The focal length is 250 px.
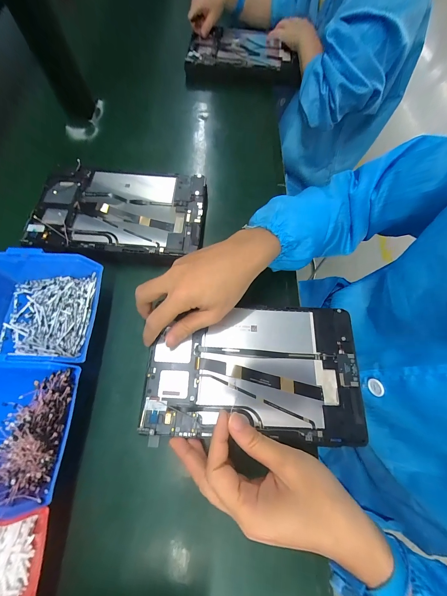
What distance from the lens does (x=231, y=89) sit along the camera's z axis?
0.539 metres

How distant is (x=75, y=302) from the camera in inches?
12.21

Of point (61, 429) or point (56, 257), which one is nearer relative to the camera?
point (61, 429)

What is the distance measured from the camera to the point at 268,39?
1.700 feet

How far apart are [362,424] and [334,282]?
28.6 centimetres

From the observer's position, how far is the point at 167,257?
1.110 feet

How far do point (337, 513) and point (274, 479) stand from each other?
0.048 metres

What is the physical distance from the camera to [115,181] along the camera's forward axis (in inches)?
15.11

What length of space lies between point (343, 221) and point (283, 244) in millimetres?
117

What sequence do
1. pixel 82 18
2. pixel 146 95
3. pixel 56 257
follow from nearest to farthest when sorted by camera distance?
pixel 56 257, pixel 82 18, pixel 146 95

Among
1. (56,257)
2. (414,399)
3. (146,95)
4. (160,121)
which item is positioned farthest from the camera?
(160,121)

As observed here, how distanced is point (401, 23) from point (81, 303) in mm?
623

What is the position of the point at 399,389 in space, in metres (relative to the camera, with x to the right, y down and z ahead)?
(0.182, 0.095, 0.256)

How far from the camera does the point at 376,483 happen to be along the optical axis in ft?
1.050

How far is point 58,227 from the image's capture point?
13.40 inches

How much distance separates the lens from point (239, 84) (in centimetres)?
51.2

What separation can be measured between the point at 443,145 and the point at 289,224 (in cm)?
16.3

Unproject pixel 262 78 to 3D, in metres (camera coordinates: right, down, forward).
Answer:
(0.079, -0.442, 0.497)

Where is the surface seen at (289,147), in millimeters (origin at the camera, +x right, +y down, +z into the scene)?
(157, -361, 591)

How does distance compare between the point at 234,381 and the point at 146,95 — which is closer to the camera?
the point at 234,381

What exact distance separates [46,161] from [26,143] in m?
0.038

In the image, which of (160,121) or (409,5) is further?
(160,121)

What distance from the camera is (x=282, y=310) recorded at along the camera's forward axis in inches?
12.43
